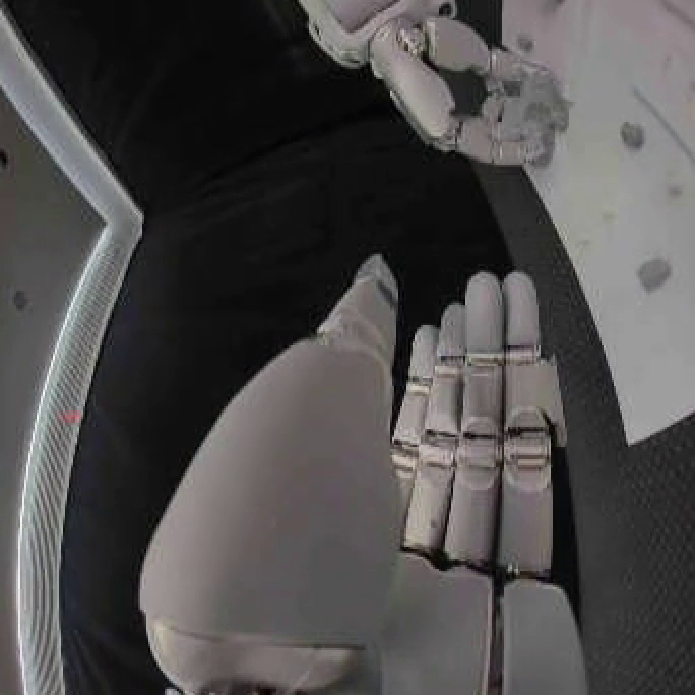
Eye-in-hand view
In terms of distance from the camera, by what margin does the spot at pixel 238,196 exceed the spot at pixel 576,250? Answer: approximately 40.9in
Work out how far the spot at pixel 433,163 is from the camera's viewpoint. Answer: approximately 42.8in
Quick check: how far is the spot at pixel 187,421 from the spot at pixel 372,127? Answer: approximately 53.9in
